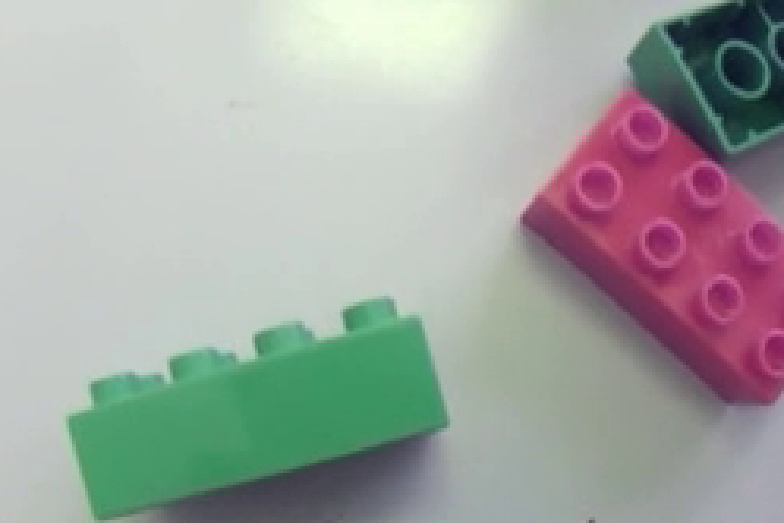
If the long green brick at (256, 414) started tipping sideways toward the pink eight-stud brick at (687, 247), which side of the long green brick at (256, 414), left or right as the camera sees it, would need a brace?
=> right
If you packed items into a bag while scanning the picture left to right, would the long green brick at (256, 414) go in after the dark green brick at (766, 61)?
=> no
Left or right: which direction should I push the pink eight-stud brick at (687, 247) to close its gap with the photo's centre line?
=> left
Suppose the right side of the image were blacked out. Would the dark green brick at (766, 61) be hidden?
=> yes
